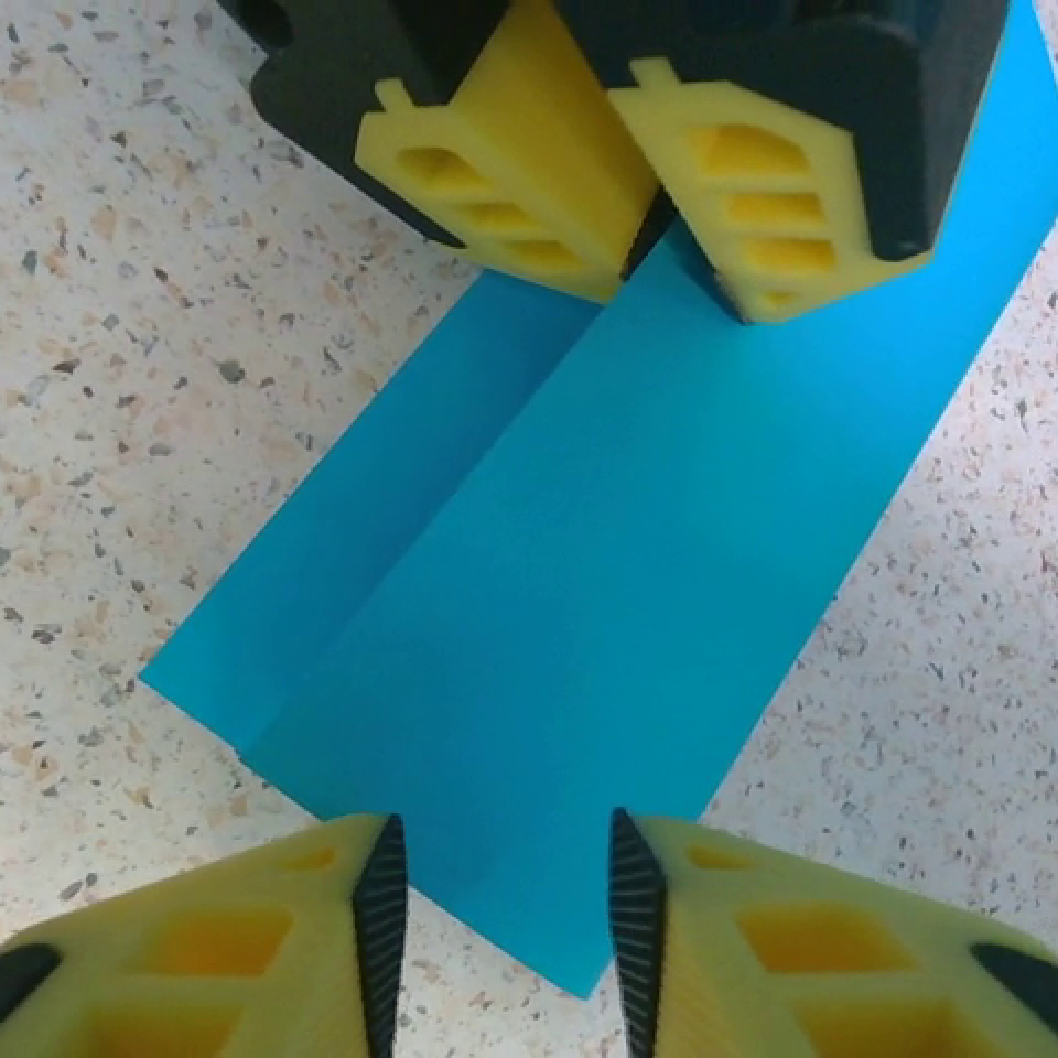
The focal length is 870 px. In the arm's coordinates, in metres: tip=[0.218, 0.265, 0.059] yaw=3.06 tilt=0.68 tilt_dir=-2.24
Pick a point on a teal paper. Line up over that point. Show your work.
Teal paper: at (569, 649)
Going straight down, the gripper lands at: (437, 814)
Error right in the image ≈ 0.018 m
Error up in the image ≈ 0.022 m
Image right, in the arm's axes = (cos(yaw), sin(yaw)) = (cos(3.06), sin(3.06)) = (-0.997, 0.082)
Image up, in the arm's axes = (-sin(yaw), cos(yaw)) = (-0.082, -0.997)
Move = error right * image right + error up * image up = 0.018 * (-0.997, 0.082) + 0.022 * (-0.082, -0.997) = (-0.020, -0.020) m
Goal = tip + move = (0.218, 0.265) + (-0.020, -0.020) = (0.198, 0.245) m
Distance to move = sqrt((-0.020)^2 + (-0.020)^2) = 0.028 m
Lined up before moving (within 0.02 m)? 0.028 >= 0.02, so no
